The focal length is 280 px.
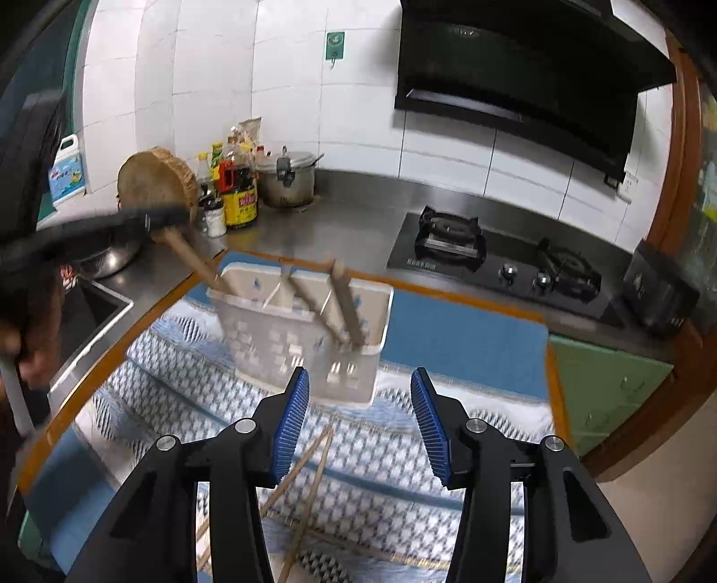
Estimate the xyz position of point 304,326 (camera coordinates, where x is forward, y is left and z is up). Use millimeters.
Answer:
(251, 49, -19)

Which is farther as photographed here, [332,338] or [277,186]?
[277,186]

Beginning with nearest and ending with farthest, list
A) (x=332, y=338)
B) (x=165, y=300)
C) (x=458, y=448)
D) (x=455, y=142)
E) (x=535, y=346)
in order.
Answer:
1. (x=458, y=448)
2. (x=332, y=338)
3. (x=535, y=346)
4. (x=165, y=300)
5. (x=455, y=142)

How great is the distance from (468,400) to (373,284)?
20.6cm

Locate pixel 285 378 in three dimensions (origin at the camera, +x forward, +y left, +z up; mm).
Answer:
(316, 86, -88)

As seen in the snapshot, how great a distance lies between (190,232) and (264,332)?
719 mm

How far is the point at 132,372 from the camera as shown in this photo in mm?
322

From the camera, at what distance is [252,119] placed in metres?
0.875

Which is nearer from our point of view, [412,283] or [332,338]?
[332,338]

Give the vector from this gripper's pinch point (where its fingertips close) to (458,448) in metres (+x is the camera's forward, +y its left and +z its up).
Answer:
(-0.057, -0.030, -0.007)

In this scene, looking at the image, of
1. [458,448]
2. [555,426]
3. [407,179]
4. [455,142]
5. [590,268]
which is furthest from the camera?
[407,179]

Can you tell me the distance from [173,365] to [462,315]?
0.475 metres

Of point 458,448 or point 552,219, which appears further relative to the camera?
point 552,219

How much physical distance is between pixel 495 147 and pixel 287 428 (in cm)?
104.4

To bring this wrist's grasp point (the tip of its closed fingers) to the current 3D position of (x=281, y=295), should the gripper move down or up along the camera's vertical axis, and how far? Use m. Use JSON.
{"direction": "up", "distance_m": 0.048}

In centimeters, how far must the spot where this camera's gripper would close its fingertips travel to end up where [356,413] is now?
21.4

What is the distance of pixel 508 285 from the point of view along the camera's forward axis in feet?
2.066

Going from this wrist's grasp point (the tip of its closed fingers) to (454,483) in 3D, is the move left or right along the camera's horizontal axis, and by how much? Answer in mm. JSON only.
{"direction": "right", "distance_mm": 27}

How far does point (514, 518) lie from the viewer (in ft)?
0.667

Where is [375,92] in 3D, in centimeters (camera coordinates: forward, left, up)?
(77.2, -6.6, 76.3)

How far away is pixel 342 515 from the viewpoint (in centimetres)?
22.2

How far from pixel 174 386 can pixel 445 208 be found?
983 mm

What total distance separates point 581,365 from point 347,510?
0.707 metres

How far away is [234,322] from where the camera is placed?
278 millimetres

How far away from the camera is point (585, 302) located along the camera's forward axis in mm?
602

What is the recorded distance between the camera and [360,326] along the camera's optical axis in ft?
0.739

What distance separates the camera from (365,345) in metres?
0.264
